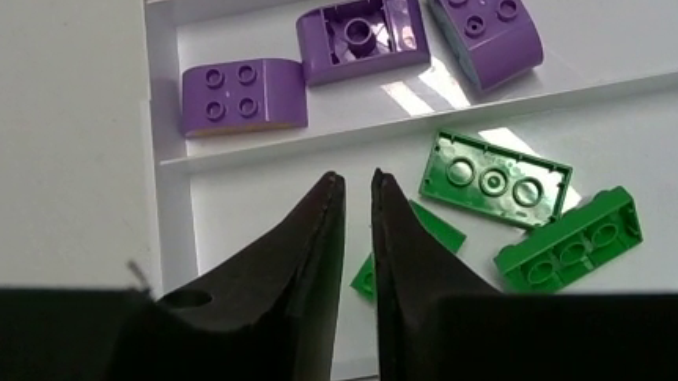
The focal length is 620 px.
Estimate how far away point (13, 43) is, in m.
0.340
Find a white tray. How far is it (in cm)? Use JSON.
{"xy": [644, 98], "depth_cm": 29.4}
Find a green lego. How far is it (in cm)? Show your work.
Pixel: (563, 251)
Endpoints: (507, 282), (634, 210)
Apparent span = sqrt((634 - 507)**2 + (282 - 210)**2) = 146 px
Real span ~ 6.3 cm
Depth = focal length * real span / apparent span = 620 * 6.3 / 146 = 26.8 cm
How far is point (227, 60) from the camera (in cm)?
32.0
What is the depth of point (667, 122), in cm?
29.1
